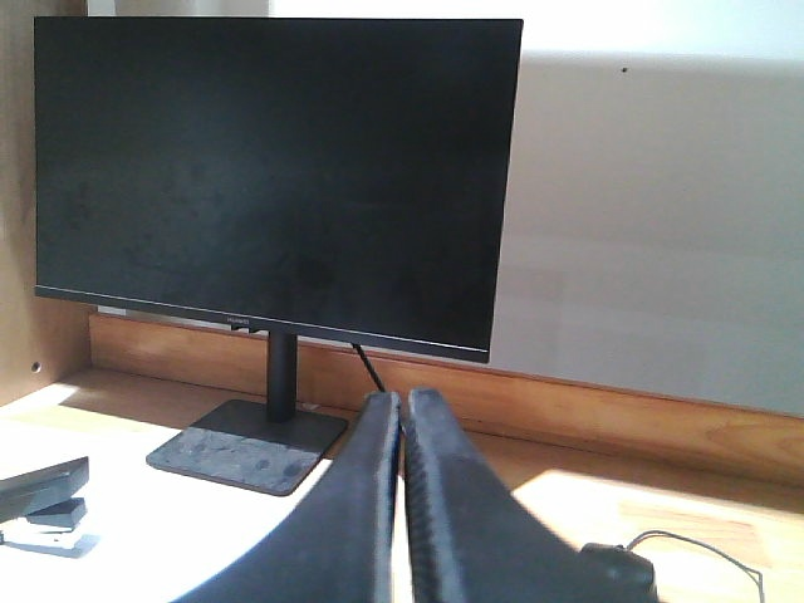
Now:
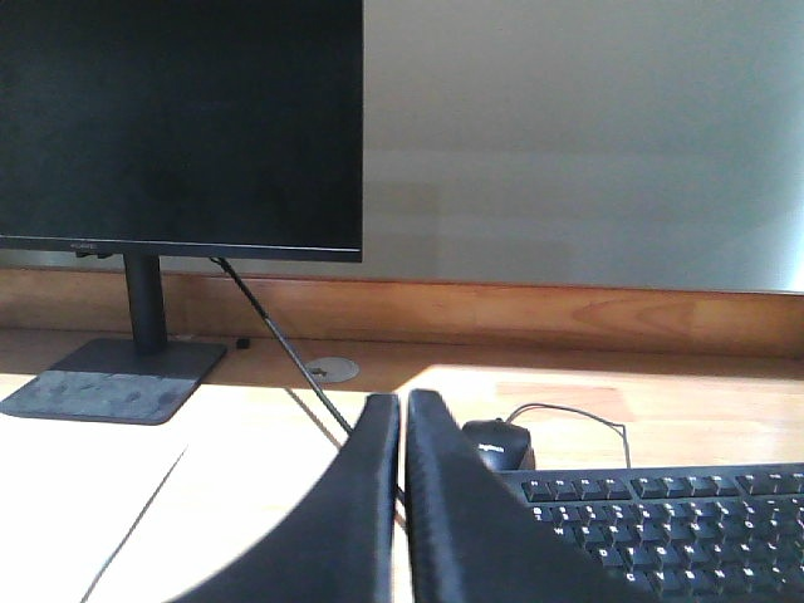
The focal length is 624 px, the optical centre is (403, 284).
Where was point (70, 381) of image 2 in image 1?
[209, 440]
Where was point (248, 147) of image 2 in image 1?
[392, 245]
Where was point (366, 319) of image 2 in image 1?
[484, 411]
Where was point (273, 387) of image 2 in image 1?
hidden
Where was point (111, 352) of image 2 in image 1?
[246, 415]
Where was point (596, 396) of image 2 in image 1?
[729, 531]
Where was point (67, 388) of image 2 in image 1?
[206, 447]
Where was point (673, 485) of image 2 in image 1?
out of view
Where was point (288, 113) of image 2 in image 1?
[432, 218]
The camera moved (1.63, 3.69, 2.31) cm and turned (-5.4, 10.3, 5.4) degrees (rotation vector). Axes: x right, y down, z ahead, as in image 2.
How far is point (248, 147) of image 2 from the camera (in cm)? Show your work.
Match in image 1: (392, 245)
Lens distortion: small
With the camera's turn undone = (392, 245) rotated by (5.4, -10.3, -5.4) degrees = (271, 191)
Parallax in y = 191 − 147 = 44 px
Pixels from centre = 191 − 284 = -93 px
Depth = (focal length × move down − pixels from centre × move ahead) / parallax = (624 × 3.69 − (-93) × 2.31) / 44 = (2302.56 − (-214.83)) / 44 = 2517.39 / 44 = 57.2 cm
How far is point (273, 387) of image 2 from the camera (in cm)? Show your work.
Match in image 1: hidden, so can't triangulate
Estimated depth ≈ 68.1 cm
